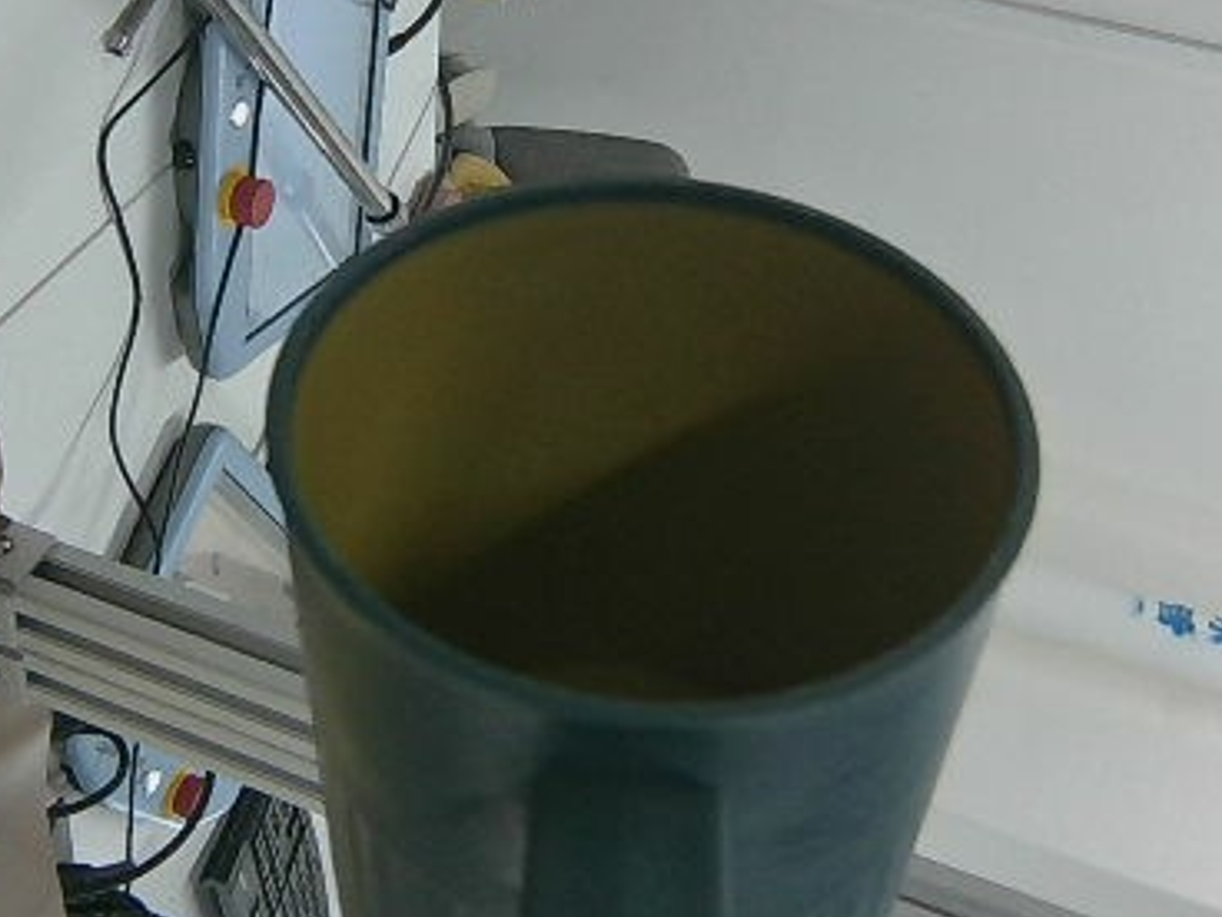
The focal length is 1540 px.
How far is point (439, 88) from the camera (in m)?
1.29
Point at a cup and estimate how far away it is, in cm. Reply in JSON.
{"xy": [659, 470], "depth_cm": 19.4}
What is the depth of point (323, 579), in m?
0.14
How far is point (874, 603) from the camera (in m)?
0.18
